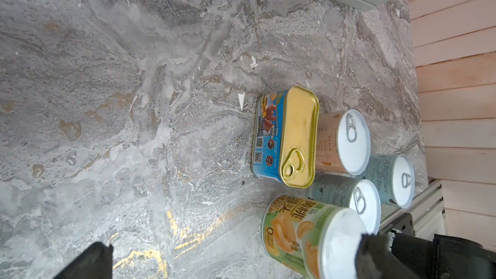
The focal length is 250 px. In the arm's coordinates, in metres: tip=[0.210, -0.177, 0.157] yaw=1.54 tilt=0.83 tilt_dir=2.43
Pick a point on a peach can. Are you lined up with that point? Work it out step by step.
Peach can: at (340, 142)
Spot straight below the gripper: (129, 195)
Offset right in the image ≈ 0.218 m
Offset up in the image ≈ 0.043 m
Image right, in the arm's axes = (cos(yaw), sin(yaw)) = (cos(1.54), sin(1.54)) = (0.031, 1.000)
Image up, in the arm's axes = (-sin(yaw), cos(yaw)) = (-1.000, 0.031)
Move = offset right × image right + offset up × image up = 0.218 × (0.031, 1.000) + 0.043 × (-1.000, 0.031) = (-0.036, 0.219) m
New position = tip + move = (0.210, -0.177) + (-0.036, 0.219) = (0.174, 0.042) m
Distance to move = √((-0.036)² + 0.219²) = 0.222 m
Lined up (within 0.02 m)? 0.222 ≥ 0.02, so no
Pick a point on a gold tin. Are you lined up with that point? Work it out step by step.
Gold tin: at (296, 136)
Spot straight below the gripper: (129, 195)
Offset right in the image ≈ 0.155 m
Offset up in the image ≈ 0.049 m
Image right, in the arm's axes = (cos(yaw), sin(yaw)) = (cos(1.54), sin(1.54)) = (0.031, 1.000)
Image up, in the arm's axes = (-sin(yaw), cos(yaw)) = (-1.000, 0.031)
Move = offset right × image right + offset up × image up = 0.155 × (0.031, 1.000) + 0.049 × (-1.000, 0.031) = (-0.044, 0.157) m
New position = tip + move = (0.210, -0.177) + (-0.044, 0.157) = (0.166, -0.020) m
Distance to move = √((-0.044)² + 0.157²) = 0.163 m
Lined up (within 0.02 m)? 0.163 ≥ 0.02, so no
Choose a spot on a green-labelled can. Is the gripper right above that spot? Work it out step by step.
Green-labelled can: at (298, 235)
Spot straight below the gripper: (129, 195)
Offset right in the image ≈ 0.151 m
Offset up in the image ≈ -0.043 m
Image right, in the arm's axes = (cos(yaw), sin(yaw)) = (cos(1.54), sin(1.54)) = (0.031, 1.000)
Image up, in the arm's axes = (-sin(yaw), cos(yaw)) = (-1.000, 0.031)
Move = offset right × image right + offset up × image up = 0.151 × (0.031, 1.000) + (-0.043) × (-1.000, 0.031) = (0.048, 0.150) m
New position = tip + move = (0.210, -0.177) + (0.048, 0.150) = (0.258, -0.027) m
Distance to move = √(0.048² + 0.150²) = 0.157 m
Lined up (within 0.02 m)? 0.157 ≥ 0.02, so no
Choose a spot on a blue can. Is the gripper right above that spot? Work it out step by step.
Blue can: at (391, 179)
Spot straight below the gripper: (129, 195)
Offset right in the image ≈ 0.346 m
Offset up in the image ≈ -0.005 m, after correcting for the viewing angle (in raw pixels, the point is above the landing spot)
Image right, in the arm's axes = (cos(yaw), sin(yaw)) = (cos(1.54), sin(1.54)) = (0.031, 1.000)
Image up, in the arm's axes = (-sin(yaw), cos(yaw)) = (-1.000, 0.031)
Move = offset right × image right + offset up × image up = 0.346 × (0.031, 1.000) + (-0.005) × (-1.000, 0.031) = (0.016, 0.346) m
New position = tip + move = (0.210, -0.177) + (0.016, 0.346) = (0.226, 0.169) m
Distance to move = √(0.016² + 0.346²) = 0.346 m
Lined up (within 0.02 m)? 0.346 ≥ 0.02, so no
